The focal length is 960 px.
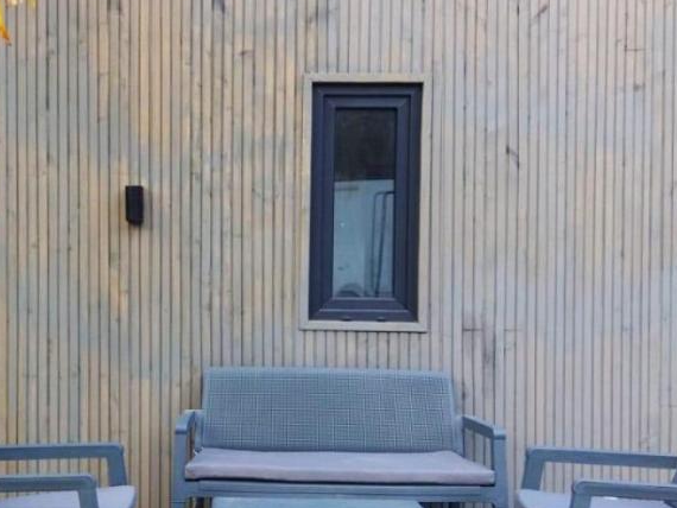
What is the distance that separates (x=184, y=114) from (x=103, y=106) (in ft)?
1.26

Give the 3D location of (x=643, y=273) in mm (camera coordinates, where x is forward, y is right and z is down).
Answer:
(4628, 1392, 96)

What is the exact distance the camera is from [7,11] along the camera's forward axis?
14.6 feet

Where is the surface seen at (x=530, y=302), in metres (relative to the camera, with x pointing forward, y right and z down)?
(4.59, 0.88, 0.23)

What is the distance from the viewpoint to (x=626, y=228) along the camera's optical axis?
182 inches

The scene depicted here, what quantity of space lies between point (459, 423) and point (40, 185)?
2.22 meters

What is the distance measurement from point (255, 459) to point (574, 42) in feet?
7.91

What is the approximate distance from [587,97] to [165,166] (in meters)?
1.98

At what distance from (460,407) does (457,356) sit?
242 millimetres

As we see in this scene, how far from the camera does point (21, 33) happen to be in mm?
4413

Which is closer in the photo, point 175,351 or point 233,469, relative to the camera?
point 233,469

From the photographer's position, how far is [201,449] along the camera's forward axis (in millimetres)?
4167

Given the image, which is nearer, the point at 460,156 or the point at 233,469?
the point at 233,469

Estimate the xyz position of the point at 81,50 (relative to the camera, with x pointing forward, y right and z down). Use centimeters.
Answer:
(444, -121, -96)

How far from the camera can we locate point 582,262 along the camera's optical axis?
4609 mm

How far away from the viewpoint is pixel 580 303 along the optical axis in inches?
181

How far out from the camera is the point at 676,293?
4638 millimetres

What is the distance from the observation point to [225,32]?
450cm

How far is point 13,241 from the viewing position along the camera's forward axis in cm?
441

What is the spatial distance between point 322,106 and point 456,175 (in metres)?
0.70
